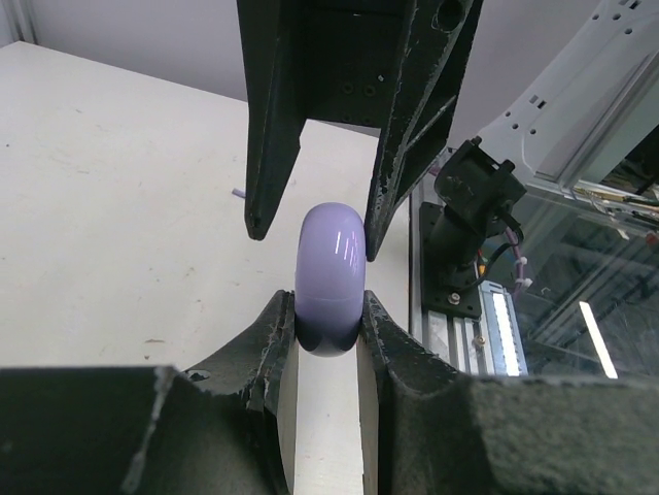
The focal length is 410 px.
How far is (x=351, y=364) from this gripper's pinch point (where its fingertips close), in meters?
0.251

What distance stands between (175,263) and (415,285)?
270 mm

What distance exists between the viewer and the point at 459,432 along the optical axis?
1.30 inches

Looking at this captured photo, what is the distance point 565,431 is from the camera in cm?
3.1

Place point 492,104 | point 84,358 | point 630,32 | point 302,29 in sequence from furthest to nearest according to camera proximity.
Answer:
1. point 492,104
2. point 630,32
3. point 84,358
4. point 302,29

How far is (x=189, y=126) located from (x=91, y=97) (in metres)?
0.160

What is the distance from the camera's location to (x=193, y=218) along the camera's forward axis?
476mm

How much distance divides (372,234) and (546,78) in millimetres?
363

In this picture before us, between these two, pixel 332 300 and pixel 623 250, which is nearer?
pixel 332 300

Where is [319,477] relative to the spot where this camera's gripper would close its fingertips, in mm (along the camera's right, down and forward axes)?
(-8, 154, 156)

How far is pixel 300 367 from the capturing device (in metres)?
0.369

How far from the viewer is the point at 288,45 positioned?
5.72 inches

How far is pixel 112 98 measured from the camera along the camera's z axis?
0.625 m

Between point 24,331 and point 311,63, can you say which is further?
point 24,331

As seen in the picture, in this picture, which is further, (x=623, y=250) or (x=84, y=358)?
(x=623, y=250)

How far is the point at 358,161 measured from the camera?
0.650 m

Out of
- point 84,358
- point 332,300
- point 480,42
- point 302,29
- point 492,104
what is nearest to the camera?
point 332,300

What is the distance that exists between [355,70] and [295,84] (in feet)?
0.096

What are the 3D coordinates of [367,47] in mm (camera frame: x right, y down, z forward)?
(15, -83, 164)

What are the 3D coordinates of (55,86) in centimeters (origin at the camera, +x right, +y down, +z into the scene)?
(-42.4, -25.5, 61.5)

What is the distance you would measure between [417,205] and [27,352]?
489 mm

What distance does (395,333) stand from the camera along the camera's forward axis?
10.0 cm

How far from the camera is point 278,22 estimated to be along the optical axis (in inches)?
5.19

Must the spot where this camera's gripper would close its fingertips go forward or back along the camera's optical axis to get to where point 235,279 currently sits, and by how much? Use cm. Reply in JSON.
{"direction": "forward", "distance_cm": 27.5}

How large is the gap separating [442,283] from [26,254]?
440 millimetres

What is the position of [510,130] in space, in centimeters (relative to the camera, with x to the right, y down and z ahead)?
(18.4, -12.3, 40.8)

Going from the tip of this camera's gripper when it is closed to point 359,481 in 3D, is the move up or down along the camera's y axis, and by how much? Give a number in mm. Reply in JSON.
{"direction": "down", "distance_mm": 160}
